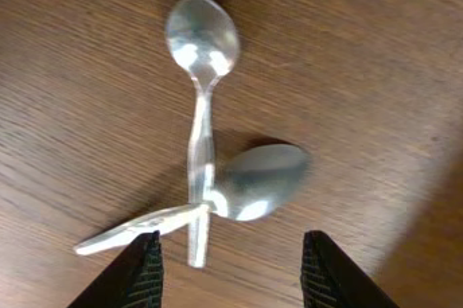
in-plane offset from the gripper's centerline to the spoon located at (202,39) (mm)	left 11, up 22
